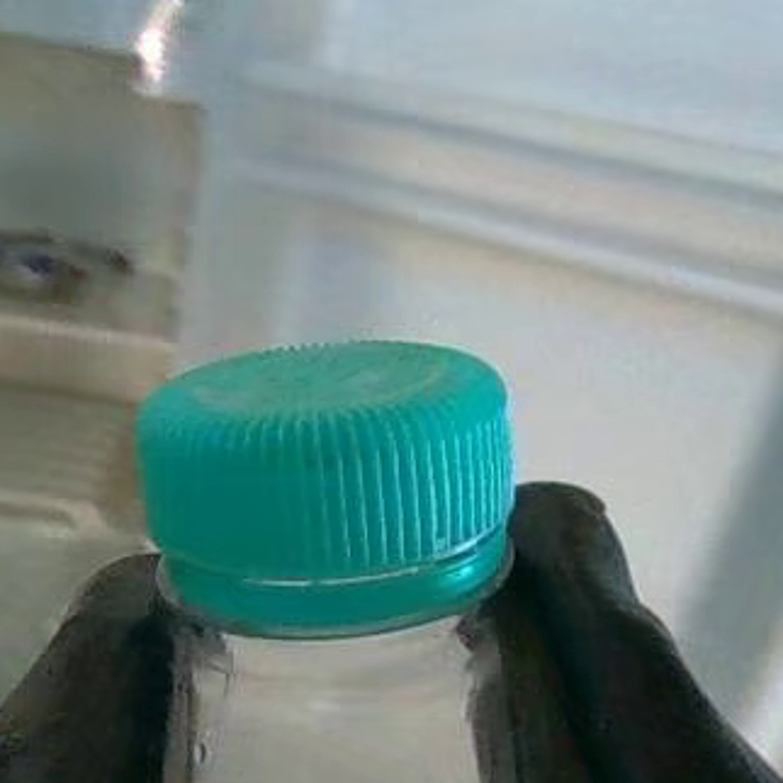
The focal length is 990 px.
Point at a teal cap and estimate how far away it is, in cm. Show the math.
Pixel: (327, 487)
Edge pixels: (145, 505), (516, 478)
Size in the image = √((516 - 145)² + (505 - 478)²) = 372 px
Real size ≈ 2.8 cm
Distance from the camera = focal length × real size / size in the image = 990 × 2.8 / 372 = 7.5 cm
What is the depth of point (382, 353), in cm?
8.3
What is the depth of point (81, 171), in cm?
91.6
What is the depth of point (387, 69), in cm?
45.2
